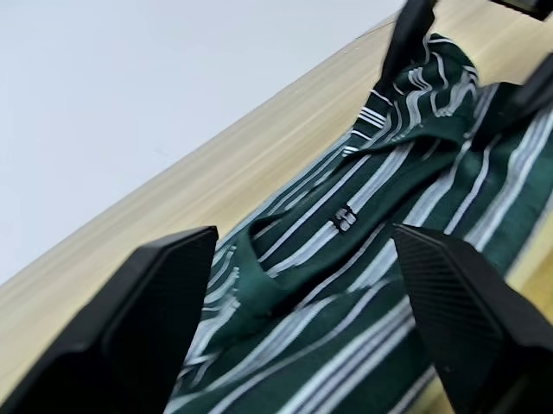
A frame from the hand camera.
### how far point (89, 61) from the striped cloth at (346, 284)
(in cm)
Best guess: 66.1 cm.

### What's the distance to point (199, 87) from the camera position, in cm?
Approximately 61.5 cm.

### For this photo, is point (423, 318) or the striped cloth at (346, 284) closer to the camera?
Point (423, 318) is closer to the camera.

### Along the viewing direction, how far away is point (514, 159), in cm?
It's about 16.1 cm away.

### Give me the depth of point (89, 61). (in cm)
It's about 51.8 cm away.

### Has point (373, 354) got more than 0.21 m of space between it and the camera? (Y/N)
N

